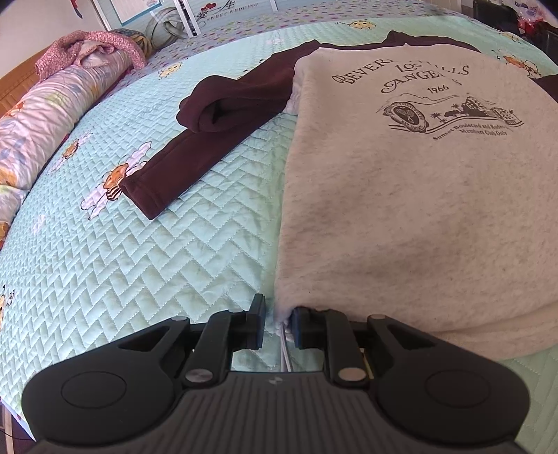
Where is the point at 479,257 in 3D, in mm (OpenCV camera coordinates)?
(126, 12, 122)

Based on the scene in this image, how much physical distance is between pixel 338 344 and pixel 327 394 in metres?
0.025

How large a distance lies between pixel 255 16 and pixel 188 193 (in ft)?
4.239

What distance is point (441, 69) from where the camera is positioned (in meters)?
0.243

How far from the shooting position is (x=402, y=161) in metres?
0.169

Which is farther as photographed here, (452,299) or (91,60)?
(91,60)

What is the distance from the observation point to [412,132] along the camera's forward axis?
0.183m

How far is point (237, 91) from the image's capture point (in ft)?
0.722

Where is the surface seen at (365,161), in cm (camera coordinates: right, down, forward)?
(6.6, -5.5, 17.3)

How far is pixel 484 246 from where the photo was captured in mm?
123

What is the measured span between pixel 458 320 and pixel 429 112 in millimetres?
190

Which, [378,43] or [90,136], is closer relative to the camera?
[378,43]

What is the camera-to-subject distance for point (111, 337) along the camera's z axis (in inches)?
7.00

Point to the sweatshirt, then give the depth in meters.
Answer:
[418,196], 0.151 meters

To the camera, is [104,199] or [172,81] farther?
[172,81]

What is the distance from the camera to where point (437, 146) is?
169 millimetres

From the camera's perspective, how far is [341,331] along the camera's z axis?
85 mm

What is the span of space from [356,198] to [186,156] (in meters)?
0.197
